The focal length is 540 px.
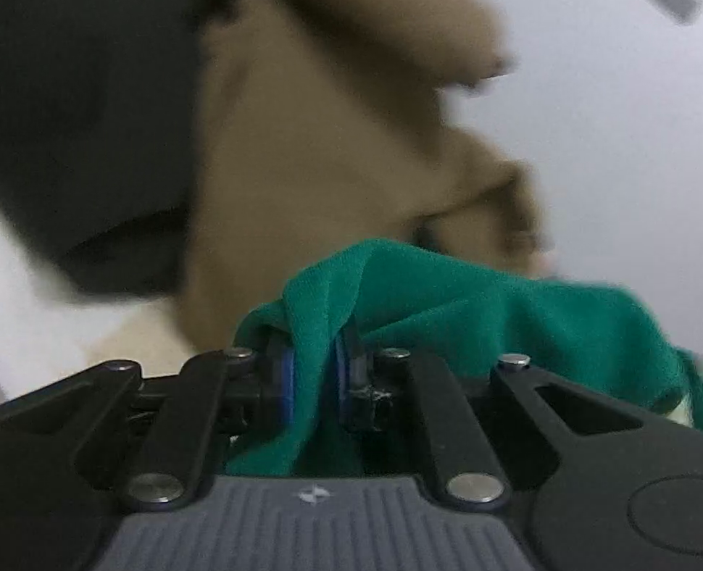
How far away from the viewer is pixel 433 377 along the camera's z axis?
0.10 meters

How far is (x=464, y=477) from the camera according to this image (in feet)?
0.22

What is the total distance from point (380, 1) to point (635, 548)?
1.131ft

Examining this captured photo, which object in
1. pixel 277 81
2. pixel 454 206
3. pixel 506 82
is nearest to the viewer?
pixel 277 81

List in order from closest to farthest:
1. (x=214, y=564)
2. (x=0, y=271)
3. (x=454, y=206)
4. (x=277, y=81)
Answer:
(x=214, y=564) → (x=0, y=271) → (x=277, y=81) → (x=454, y=206)

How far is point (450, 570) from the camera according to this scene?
0.05m

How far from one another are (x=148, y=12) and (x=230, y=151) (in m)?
0.11

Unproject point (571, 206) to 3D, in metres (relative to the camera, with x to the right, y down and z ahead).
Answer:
(0.655, -0.218, 1.494)

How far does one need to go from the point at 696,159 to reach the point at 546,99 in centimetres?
48.6

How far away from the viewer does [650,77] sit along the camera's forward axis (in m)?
1.25

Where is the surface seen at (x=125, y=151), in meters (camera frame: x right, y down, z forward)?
(-0.118, -0.068, 0.258)

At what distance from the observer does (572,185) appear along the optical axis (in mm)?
1468

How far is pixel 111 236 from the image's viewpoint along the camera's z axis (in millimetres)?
257

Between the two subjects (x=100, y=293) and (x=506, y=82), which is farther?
(x=506, y=82)

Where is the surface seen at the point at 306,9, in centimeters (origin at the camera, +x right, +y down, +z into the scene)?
(-2.9, -18.5, 32.8)

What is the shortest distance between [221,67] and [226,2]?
2.43 inches

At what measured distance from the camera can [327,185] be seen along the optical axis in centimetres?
31.8

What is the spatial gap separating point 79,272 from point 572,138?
145.3 cm

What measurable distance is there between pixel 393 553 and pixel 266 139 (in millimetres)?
273

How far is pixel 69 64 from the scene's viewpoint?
0.838ft

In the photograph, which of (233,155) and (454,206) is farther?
(454,206)

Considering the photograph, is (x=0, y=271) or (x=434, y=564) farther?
(x=0, y=271)

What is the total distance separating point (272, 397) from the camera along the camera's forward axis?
0.329 ft
